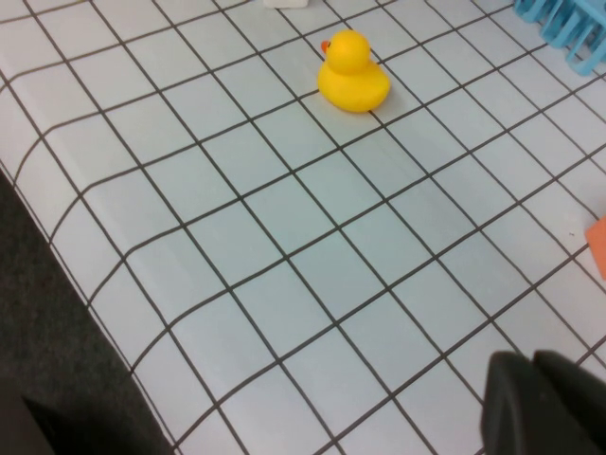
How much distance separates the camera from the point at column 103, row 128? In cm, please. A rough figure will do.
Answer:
approx. 35 centimeters
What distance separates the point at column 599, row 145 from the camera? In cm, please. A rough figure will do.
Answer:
approx. 42 centimeters
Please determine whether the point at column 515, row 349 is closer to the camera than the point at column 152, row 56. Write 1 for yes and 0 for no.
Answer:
1
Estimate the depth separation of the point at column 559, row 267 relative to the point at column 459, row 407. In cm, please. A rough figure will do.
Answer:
approx. 6 centimeters
